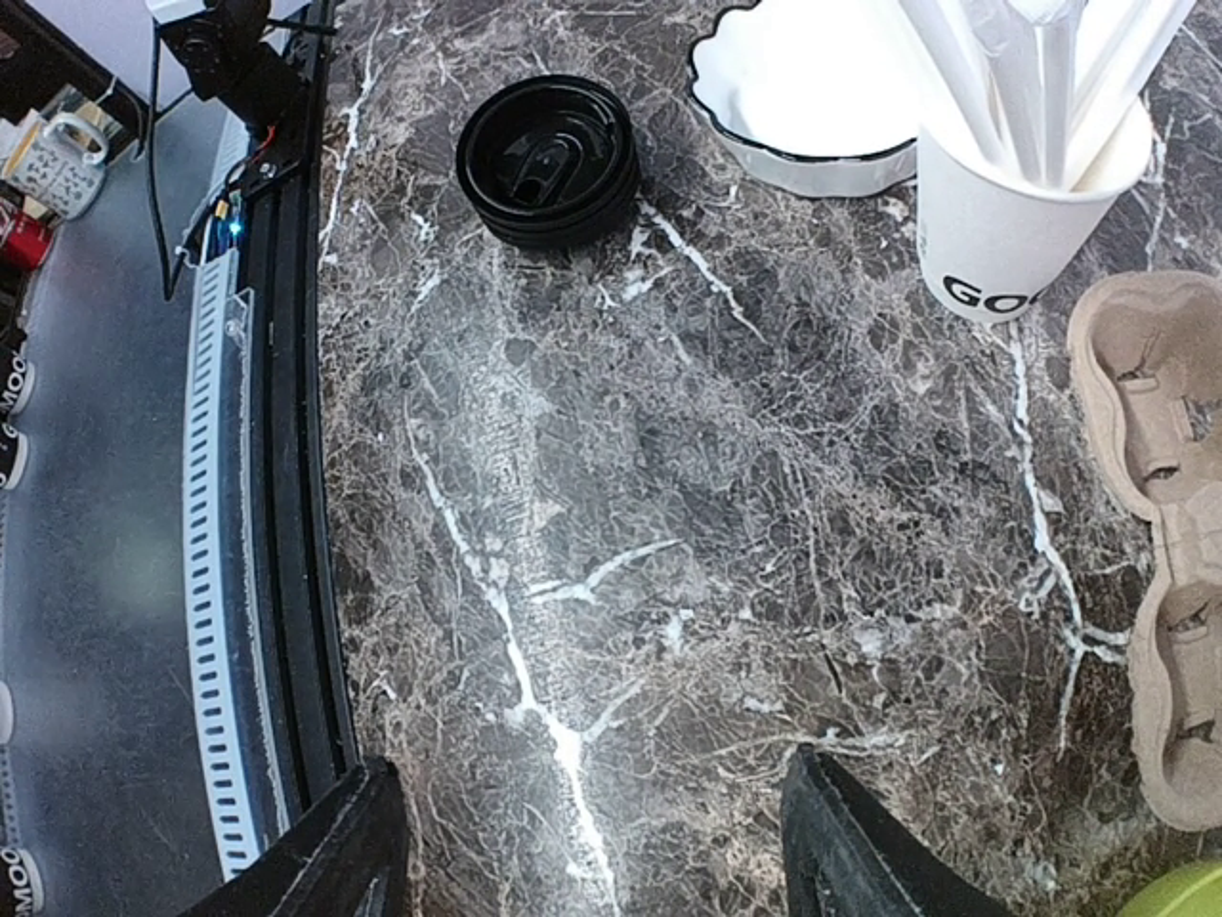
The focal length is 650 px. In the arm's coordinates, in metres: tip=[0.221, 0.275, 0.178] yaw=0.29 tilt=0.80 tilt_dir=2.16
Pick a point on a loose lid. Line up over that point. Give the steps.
Loose lid: pixel (548, 157)
Going straight down, the gripper lands at: (718, 710)
Gap right in the picture: about -0.063 m
Gap up in the picture: about 0.263 m
Picture right, in the arm's axes = (cos(yaw), sin(yaw)) = (cos(0.29), sin(0.29)) = (0.958, 0.286)
Picture up, in the arm's axes = (-sin(yaw), cos(yaw)) = (-0.286, 0.958)
Move = gap right * picture right + gap up * picture up = -0.063 * (0.958, 0.286) + 0.263 * (-0.286, 0.958) = (-0.136, 0.234) m
Target = tip + move = (0.221, 0.275) + (-0.136, 0.234) = (0.085, 0.509) m
Distance to move = sqrt((-0.136)^2 + 0.234^2) = 0.271 m
Lined up already (within 0.02 m)? 0.271 >= 0.02, so no
